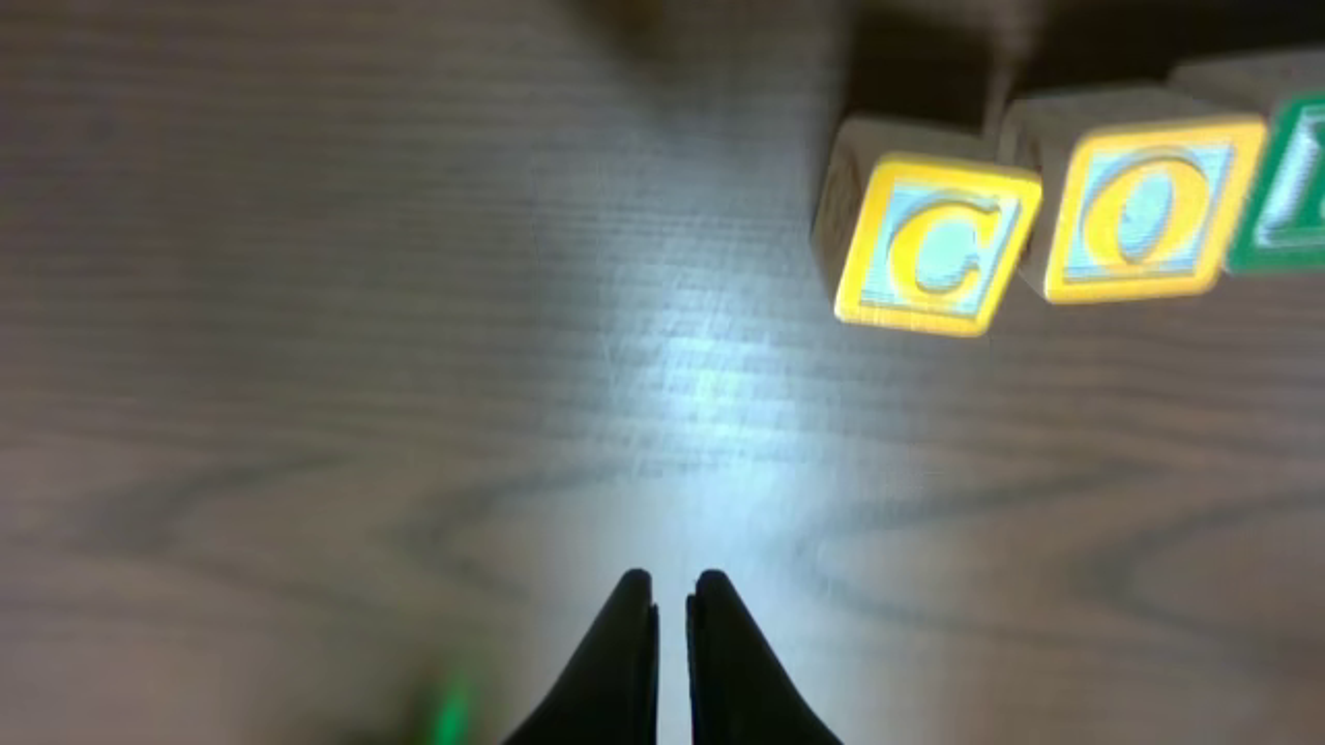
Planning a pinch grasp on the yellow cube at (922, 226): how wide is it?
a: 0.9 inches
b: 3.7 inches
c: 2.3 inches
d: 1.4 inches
d: 1.4 inches
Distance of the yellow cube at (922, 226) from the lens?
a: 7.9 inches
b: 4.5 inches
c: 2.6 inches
b: 4.5 inches
